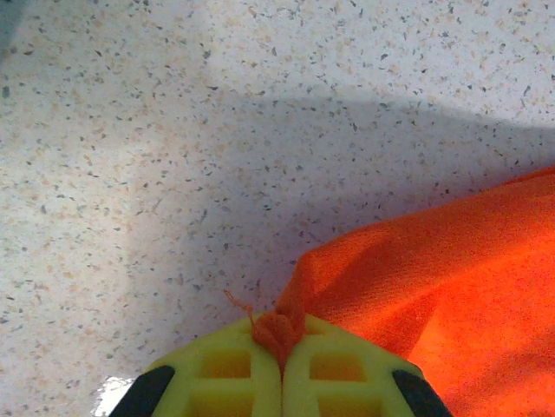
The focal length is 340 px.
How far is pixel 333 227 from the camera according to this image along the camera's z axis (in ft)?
0.591

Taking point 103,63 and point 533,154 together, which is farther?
point 533,154

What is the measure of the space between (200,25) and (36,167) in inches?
4.14

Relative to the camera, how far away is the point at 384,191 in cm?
18.2

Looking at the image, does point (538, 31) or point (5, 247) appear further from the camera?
point (538, 31)

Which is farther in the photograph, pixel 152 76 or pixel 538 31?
pixel 538 31

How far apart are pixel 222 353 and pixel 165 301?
0.371 ft

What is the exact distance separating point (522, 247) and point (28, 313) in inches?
9.04

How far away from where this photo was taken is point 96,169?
6.47 inches

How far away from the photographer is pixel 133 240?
6.63 inches

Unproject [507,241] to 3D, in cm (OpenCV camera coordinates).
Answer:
(9.5, 1.4, 13.8)

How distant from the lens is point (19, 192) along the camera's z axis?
0.527 ft

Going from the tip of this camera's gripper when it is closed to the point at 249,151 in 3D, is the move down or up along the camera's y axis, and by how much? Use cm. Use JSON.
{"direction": "up", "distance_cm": 6.3}

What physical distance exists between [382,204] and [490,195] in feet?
0.165

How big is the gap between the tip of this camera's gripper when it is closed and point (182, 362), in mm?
35

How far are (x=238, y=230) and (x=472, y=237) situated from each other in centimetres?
10.6

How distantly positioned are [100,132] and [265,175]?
0.084 m

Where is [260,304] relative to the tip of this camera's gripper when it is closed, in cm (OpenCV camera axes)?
(-1.0, 1.7, 8.5)

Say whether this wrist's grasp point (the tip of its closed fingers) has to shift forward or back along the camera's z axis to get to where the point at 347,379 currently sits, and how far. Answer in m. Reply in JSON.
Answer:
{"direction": "back", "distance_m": 0.022}

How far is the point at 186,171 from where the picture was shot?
16.9 centimetres

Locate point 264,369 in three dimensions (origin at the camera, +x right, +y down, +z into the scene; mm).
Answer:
(-3, 30, 63)

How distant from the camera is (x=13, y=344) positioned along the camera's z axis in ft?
0.540

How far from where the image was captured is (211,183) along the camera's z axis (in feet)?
0.562

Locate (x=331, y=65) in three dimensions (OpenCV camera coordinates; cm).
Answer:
(2.8, -7.4, 17.5)

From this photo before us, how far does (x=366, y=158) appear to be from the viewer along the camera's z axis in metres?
0.180
